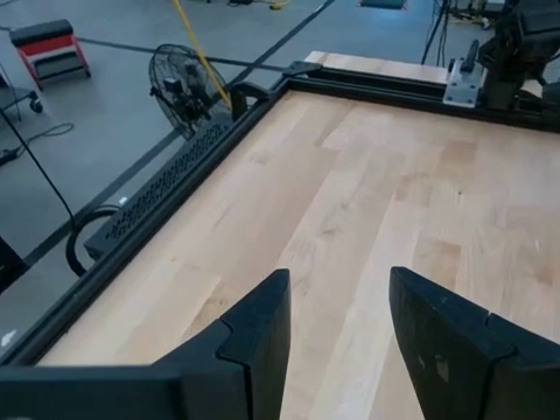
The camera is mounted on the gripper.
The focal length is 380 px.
Please determine whether the spot at pixel (69, 96) is closer to the camera than the spot at pixel (399, 356). Answer yes or no. Answer: no
What's the camera depth reading for the spot at pixel (217, 198)? Round it. Answer: 20 inches
Camera-wise, the spot at pixel (124, 291) or the spot at pixel (65, 28), which is closer? Answer: the spot at pixel (124, 291)
